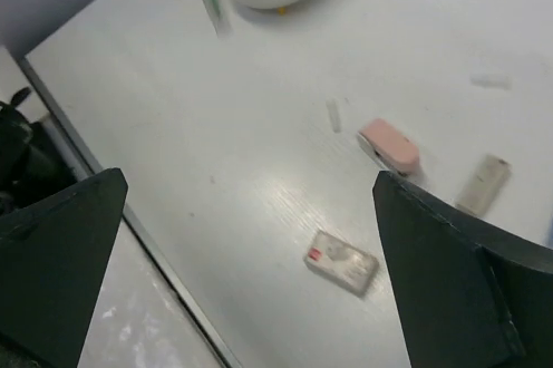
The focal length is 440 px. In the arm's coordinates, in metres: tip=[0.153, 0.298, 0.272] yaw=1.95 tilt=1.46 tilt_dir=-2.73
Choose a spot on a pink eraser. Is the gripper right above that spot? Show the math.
Pink eraser: at (381, 136)
Where the gripper would land: (354, 315)
Offset right in the image: about 0.044 m
Offset up in the image: about 0.137 m
Image right, in the arm's axes = (cos(yaw), sin(yaw)) = (cos(1.95), sin(1.95)) = (-0.370, 0.929)
Image up, in the arm's axes = (-sin(yaw), cos(yaw)) = (-0.929, -0.370)
Move = offset right * image right + offset up * image up = 0.044 * (-0.370, 0.929) + 0.137 * (-0.929, -0.370) = (-0.144, -0.010) m
Target = tip + move = (0.153, 0.298) + (-0.144, -0.010) = (0.009, 0.288) m
Length of the move = sqrt((-0.144)^2 + (-0.010)^2) = 0.144 m
Lined up (within 0.02 m)? 0.144 >= 0.02, so no
